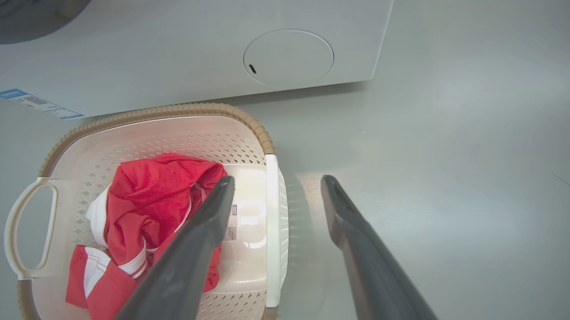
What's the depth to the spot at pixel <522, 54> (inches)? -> 11in
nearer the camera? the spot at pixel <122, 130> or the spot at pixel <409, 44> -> the spot at pixel <122, 130>
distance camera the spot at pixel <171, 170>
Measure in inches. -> 11in
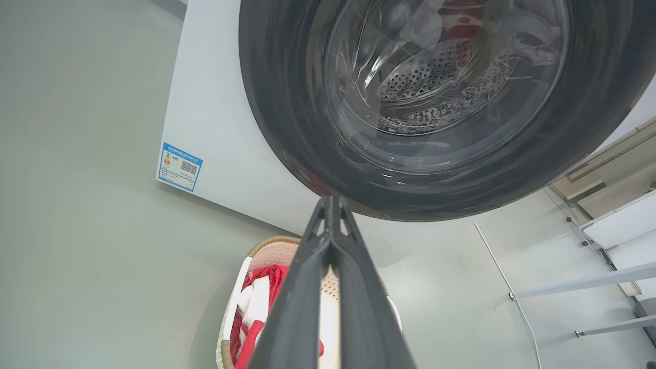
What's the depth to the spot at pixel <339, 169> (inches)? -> 17in
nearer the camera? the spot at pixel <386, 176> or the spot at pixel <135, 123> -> the spot at pixel <386, 176>
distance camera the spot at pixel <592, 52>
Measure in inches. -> 10in
